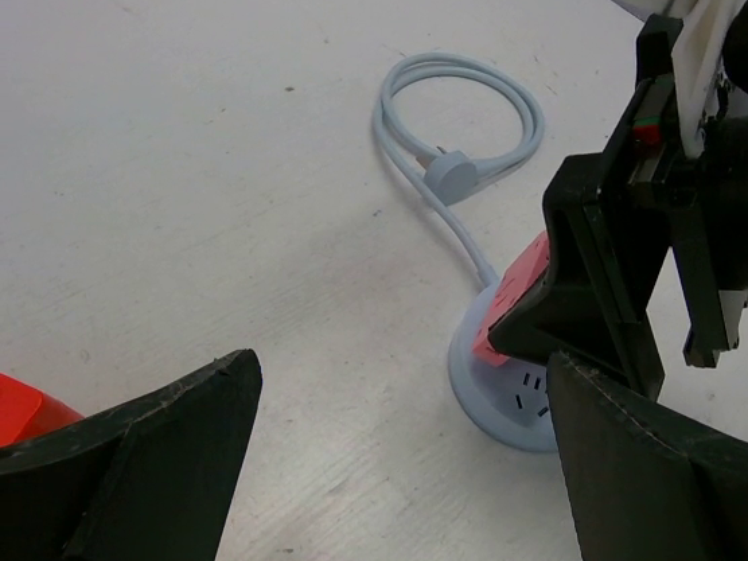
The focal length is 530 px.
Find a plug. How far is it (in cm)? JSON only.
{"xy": [452, 172], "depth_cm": 35.6}
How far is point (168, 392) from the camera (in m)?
0.11
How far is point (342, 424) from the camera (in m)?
0.29
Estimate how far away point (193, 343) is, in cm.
29.7
